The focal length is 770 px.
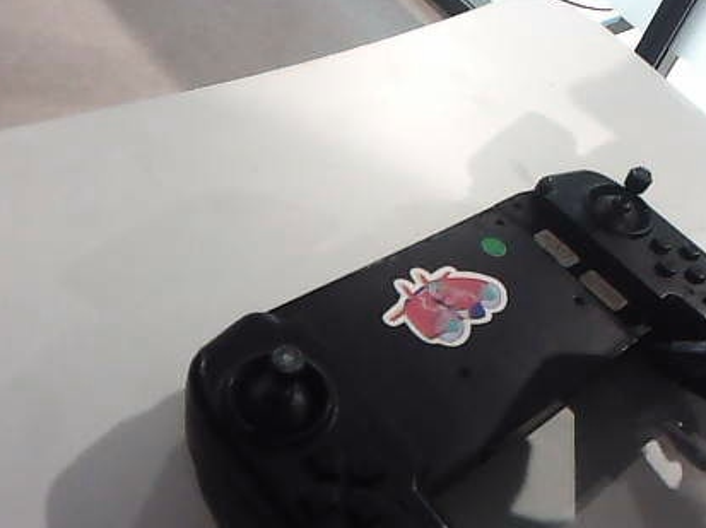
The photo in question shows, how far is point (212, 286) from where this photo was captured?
11.91 inches

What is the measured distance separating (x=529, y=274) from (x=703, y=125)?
0.231 metres

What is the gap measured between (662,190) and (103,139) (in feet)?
0.919

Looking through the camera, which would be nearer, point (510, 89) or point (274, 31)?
point (510, 89)

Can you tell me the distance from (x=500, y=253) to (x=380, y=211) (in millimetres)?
66

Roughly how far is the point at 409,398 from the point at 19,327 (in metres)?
0.135

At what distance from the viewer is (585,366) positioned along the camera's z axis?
0.278 metres

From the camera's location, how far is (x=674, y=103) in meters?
0.473

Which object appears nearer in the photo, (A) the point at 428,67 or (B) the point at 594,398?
(B) the point at 594,398

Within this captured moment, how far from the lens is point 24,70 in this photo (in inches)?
56.24

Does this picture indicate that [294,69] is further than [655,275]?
Yes

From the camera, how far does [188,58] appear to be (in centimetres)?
155.9

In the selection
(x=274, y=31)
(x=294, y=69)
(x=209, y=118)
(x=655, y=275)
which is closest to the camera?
(x=655, y=275)

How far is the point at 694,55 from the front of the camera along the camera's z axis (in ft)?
3.964

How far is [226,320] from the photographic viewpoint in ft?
0.963

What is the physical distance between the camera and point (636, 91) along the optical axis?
47.2cm

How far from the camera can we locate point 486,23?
48.4 cm

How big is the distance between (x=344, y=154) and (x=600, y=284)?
5.35 inches

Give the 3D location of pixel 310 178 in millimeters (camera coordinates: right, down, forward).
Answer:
(-19, -39, 354)

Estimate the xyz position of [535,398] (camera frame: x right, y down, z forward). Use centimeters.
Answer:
(6.4, 4.7, 26.4)

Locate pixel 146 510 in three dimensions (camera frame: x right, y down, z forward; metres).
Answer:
(-0.063, 0.075, 0.240)

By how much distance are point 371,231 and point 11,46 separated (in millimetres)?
1334

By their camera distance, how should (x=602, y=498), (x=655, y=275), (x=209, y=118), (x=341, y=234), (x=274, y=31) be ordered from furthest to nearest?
(x=274, y=31) > (x=209, y=118) > (x=341, y=234) > (x=655, y=275) > (x=602, y=498)
